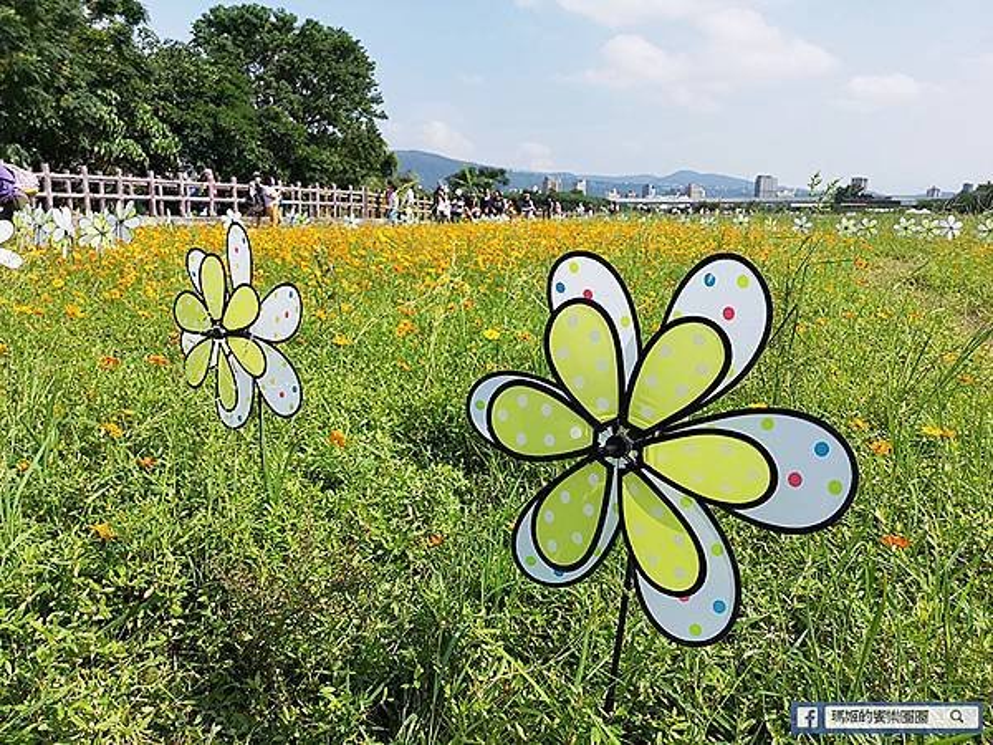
Depth estimate for the yellow pinwheel petal @ column 714, row 467, please. I need it in centimetres. -> 109.7 cm.
What is the distance between the yellow pinwheel petal @ column 714, row 467 and the large flower pinwheel @ column 657, row 442, measured point to point? I need it in centimetres. -> 7.3 cm.
How far is the large flower pinwheel @ column 657, row 442 from where the picture was taken? I need it in centimetres. -> 113.2 cm.
does the camera sit more than 60 cm from the pinwheel stick @ column 619, row 638
Write 1 for yes and 0 for no. -> 1
How far is pixel column 563, row 371 from the pinwheel stick @ column 619, row 638? I need it in centimetres. -> 33.5 cm.
Tell me the distance from the camera to pixel column 793, row 459. I need it in centimetres. -> 105.1 cm.
depth from camera for pixel column 599, row 422
I need it in centimetres. -> 116.5 cm.
